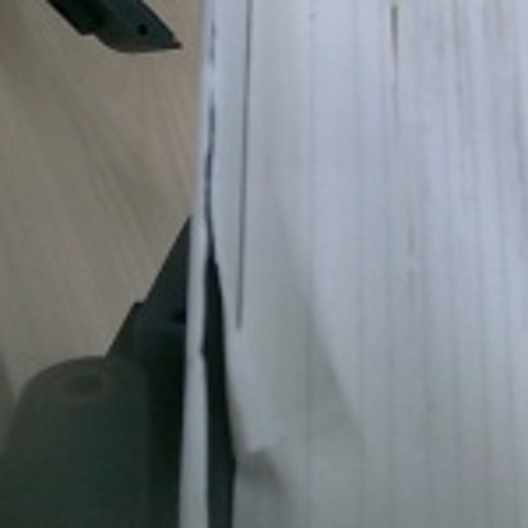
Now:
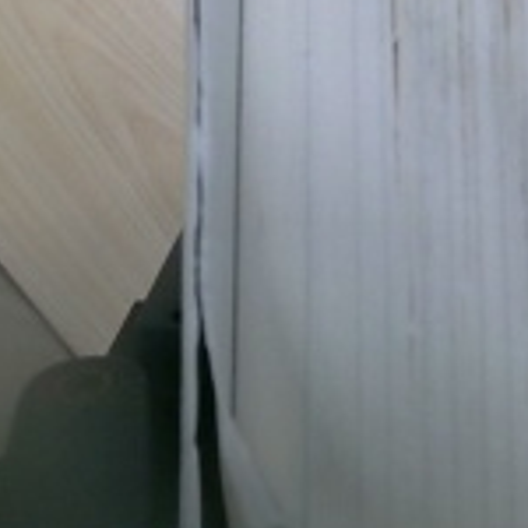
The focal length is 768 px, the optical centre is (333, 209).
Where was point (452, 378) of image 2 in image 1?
moved
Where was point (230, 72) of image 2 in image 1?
moved
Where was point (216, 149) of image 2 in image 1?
moved
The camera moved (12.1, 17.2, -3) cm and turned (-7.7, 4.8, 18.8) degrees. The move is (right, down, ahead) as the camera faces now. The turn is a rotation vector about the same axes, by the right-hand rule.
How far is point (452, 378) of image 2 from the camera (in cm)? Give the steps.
In image 1: it moved, so can't triangulate
Depth by eye ~ 6.8 cm
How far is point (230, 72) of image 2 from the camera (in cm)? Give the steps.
In image 1: it moved, so can't triangulate
Depth by eye ~ 7.3 cm
